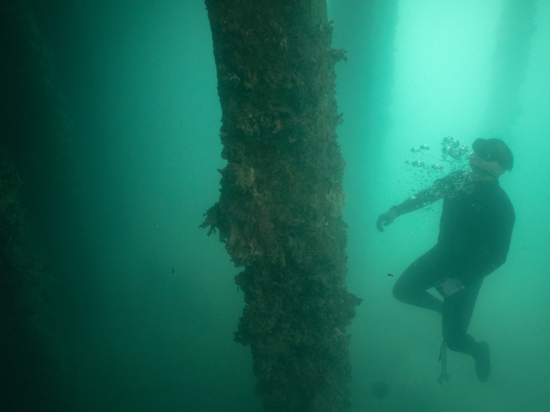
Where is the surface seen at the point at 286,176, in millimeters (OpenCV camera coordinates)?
(94, -259, 2510)

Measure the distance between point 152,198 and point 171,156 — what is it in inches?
314

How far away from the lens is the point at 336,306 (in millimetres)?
2714

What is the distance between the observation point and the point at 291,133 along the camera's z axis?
7.86 feet

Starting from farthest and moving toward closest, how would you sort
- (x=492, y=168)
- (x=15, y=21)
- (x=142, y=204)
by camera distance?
(x=142, y=204) > (x=15, y=21) > (x=492, y=168)

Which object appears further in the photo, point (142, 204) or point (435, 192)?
point (142, 204)

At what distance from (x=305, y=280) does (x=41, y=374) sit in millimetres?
5071

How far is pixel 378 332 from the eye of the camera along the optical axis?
12.4 meters

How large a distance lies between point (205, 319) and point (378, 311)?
28.5ft

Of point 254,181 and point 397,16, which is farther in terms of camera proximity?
point 397,16

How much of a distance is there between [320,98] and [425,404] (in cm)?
948

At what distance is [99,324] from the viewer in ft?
25.2

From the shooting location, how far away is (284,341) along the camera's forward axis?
2.82m

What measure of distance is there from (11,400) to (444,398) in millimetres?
10600

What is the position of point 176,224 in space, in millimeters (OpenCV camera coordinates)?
(-5908, 1125, 16831)

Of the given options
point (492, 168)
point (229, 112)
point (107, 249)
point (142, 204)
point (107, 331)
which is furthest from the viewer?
point (142, 204)

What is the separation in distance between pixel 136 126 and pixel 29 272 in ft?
41.6

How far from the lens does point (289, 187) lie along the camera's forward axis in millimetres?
2537

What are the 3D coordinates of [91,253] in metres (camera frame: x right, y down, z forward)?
(-4.94, 1.28, 7.45)

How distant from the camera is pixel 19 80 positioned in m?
5.05

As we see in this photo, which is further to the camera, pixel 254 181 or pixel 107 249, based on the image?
pixel 107 249

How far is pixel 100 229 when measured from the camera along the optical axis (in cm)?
879

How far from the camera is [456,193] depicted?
14.8ft
